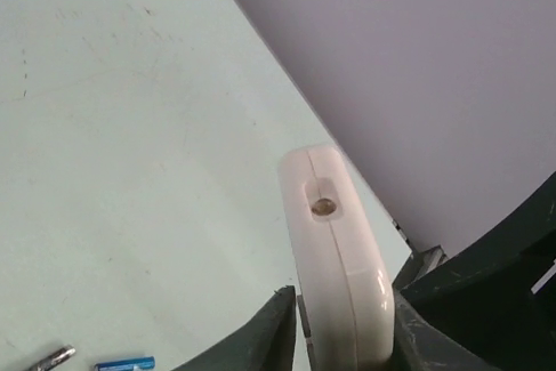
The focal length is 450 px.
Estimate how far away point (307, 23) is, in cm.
69.4
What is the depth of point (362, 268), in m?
0.089
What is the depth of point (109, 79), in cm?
45.0
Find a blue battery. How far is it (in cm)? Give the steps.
Pixel: (144, 363)
Edge pixels: (93, 370), (154, 362)
Size in pixels = sqrt((154 - 93)^2 + (370 - 362)^2) = 62 px
True size ≈ 4.5 cm
Depth = focal length * true size / size in pixels = 450 * 4.5 / 62 = 32.7 cm
